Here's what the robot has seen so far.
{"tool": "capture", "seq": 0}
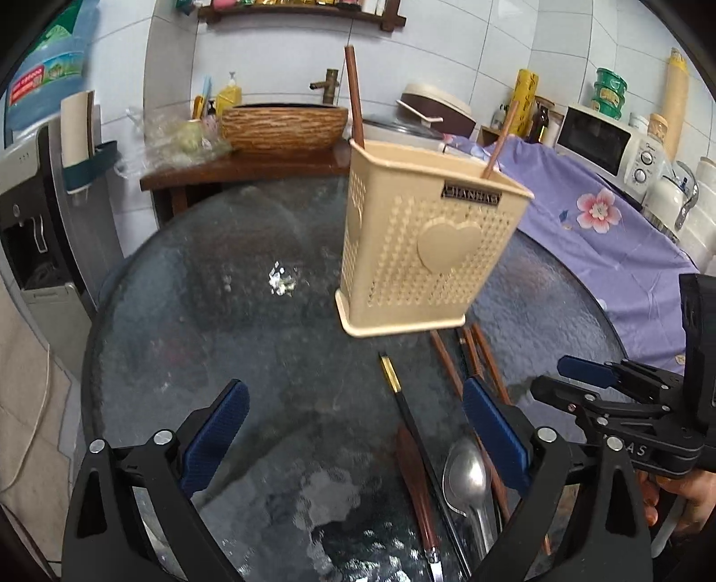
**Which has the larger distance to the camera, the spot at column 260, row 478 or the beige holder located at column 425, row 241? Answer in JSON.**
{"estimate": "beige holder located at column 425, row 241"}

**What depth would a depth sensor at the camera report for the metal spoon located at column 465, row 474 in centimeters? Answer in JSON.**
{"estimate_cm": 16.7}

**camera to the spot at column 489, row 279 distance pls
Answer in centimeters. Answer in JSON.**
{"estimate_cm": 36.7}

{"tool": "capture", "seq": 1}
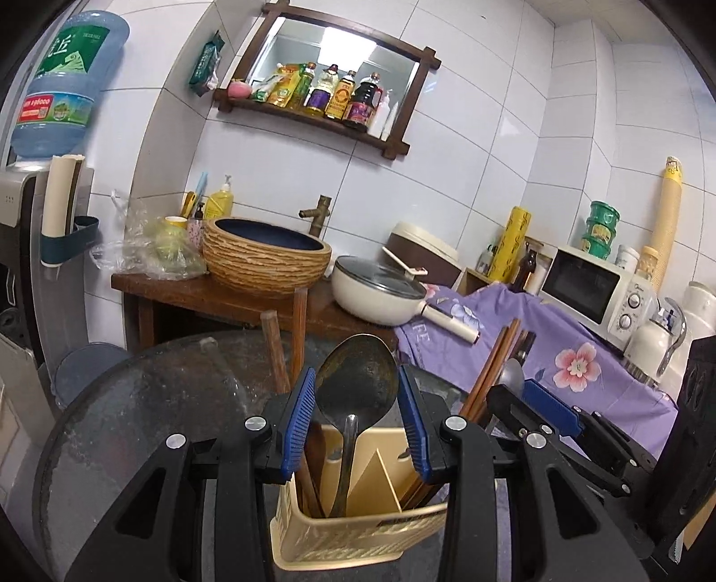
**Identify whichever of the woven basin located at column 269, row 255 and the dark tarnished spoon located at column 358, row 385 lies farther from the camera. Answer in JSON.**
{"estimate": "woven basin"}

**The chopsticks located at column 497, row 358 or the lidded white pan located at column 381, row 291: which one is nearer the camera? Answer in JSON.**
{"estimate": "chopsticks"}

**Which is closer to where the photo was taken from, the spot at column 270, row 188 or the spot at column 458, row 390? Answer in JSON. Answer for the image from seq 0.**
{"estimate": "spot at column 458, row 390"}

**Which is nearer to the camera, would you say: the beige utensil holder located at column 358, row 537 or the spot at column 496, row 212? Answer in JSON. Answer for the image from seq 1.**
{"estimate": "beige utensil holder located at column 358, row 537"}

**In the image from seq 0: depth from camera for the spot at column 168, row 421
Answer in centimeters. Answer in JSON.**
{"estimate_cm": 15.8}

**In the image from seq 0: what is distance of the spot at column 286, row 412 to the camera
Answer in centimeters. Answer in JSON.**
{"estimate_cm": 18.9}

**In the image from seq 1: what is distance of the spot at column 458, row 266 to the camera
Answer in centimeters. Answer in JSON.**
{"estimate_cm": 98.5}

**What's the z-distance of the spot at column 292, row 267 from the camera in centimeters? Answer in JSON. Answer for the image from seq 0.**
{"estimate_cm": 31.4}

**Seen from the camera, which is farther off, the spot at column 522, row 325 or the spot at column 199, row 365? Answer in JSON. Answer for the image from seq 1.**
{"estimate": "spot at column 522, row 325"}

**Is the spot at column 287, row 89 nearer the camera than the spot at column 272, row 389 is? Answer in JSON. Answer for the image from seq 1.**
{"estimate": false}

